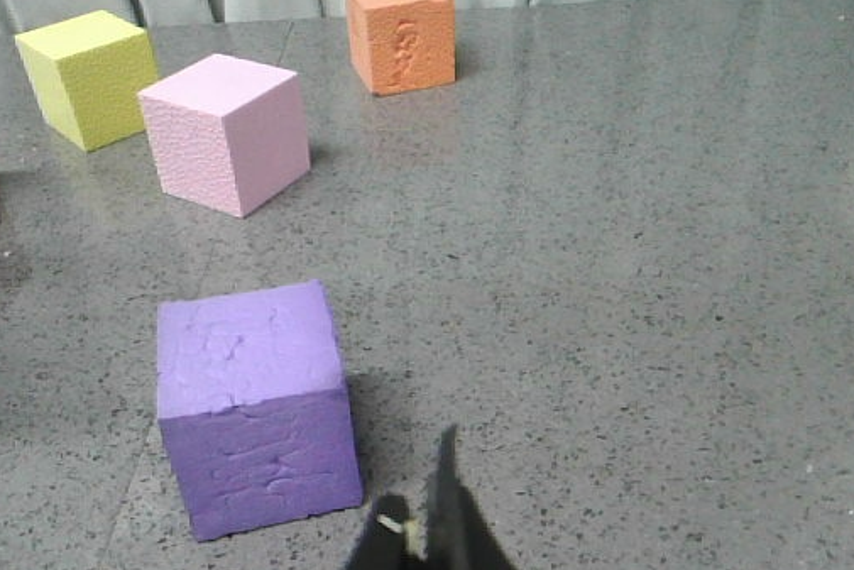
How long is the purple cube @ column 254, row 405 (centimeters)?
Physically, the purple cube @ column 254, row 405 is about 8.1 centimeters in length.
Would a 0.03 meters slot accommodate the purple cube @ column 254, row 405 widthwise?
no
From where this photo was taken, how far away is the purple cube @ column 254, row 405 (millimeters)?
From the lens, the purple cube @ column 254, row 405 is about 257 millimeters away.
